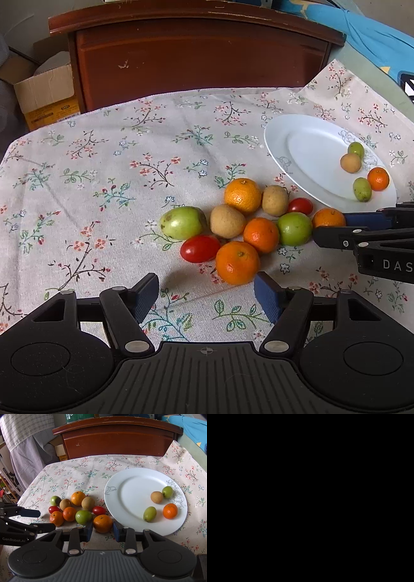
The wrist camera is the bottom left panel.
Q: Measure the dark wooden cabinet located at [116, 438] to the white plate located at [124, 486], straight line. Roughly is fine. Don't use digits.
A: Twenty centimetres.
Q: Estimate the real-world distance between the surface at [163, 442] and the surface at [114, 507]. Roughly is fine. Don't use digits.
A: Thirty-one centimetres.
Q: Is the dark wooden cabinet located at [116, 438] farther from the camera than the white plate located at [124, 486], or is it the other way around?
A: The dark wooden cabinet.
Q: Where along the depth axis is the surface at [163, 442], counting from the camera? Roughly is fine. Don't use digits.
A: Twenty-five centimetres.
